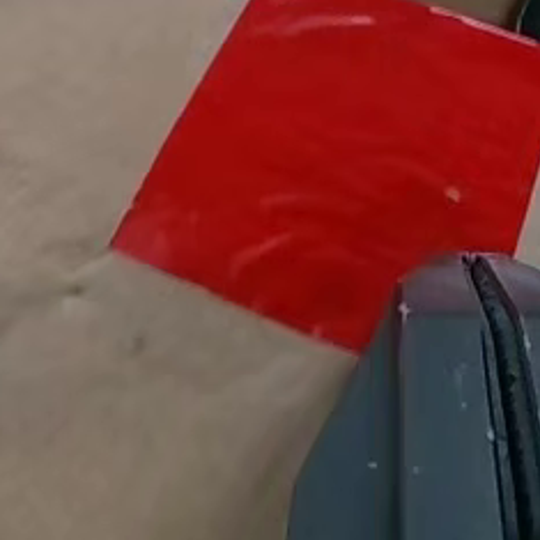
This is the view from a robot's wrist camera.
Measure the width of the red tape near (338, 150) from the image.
~4.5 cm
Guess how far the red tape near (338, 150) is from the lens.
~11.5 cm
